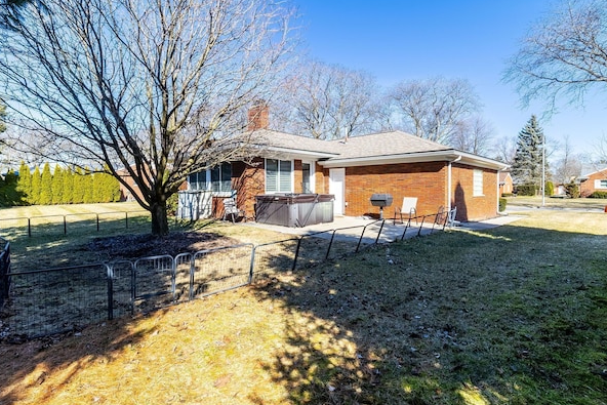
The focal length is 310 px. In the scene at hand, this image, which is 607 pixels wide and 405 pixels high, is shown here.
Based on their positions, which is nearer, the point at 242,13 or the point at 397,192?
the point at 242,13

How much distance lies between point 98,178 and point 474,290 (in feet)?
99.2

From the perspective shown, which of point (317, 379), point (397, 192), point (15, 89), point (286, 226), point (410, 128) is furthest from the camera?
point (410, 128)

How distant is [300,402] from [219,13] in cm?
797

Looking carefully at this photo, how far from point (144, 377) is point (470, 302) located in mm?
4368

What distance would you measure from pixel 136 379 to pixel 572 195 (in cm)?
5404

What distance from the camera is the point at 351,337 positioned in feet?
12.0

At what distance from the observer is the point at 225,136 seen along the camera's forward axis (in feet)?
29.3

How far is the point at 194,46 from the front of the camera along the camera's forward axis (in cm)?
757

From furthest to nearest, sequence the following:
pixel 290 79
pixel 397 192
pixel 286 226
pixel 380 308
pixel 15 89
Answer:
pixel 397 192, pixel 286 226, pixel 290 79, pixel 15 89, pixel 380 308

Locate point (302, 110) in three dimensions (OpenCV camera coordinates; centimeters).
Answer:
(-7, -931, 3149)

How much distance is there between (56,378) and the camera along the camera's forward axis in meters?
2.77

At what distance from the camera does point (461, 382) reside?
112 inches

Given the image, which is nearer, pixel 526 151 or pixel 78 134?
pixel 78 134

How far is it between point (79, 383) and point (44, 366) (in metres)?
0.55

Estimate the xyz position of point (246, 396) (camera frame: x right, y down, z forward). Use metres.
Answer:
(-0.48, 1.61, 2.62)

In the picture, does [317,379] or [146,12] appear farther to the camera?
[146,12]

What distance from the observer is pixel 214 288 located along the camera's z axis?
5.24 m

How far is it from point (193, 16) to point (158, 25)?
0.82 m

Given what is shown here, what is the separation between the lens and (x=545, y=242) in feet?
31.3

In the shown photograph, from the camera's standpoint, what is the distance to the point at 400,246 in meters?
8.41

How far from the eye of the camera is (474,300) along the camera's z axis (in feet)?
15.9

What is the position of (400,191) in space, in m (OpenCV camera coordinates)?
(4.26, -0.51, 13.93)
